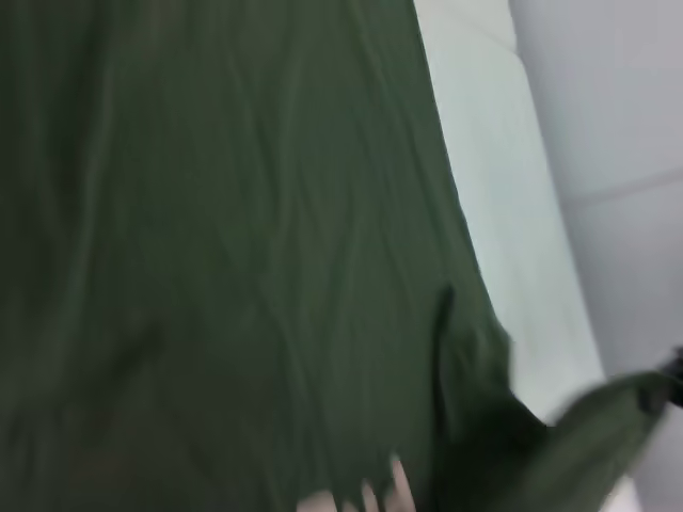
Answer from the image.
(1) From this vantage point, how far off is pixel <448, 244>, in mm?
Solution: Pixel <448, 244> sits about 523 millimetres away.
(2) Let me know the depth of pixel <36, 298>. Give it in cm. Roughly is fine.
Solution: Depth: 23 centimetres.
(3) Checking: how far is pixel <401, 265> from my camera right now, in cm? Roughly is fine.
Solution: The camera is 46 centimetres from pixel <401, 265>.
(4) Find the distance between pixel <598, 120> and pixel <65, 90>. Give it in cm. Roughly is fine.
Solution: ~70 centimetres
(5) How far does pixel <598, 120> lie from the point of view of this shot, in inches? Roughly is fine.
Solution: The camera is 32 inches from pixel <598, 120>.
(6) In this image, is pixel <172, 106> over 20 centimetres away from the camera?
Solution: Yes.
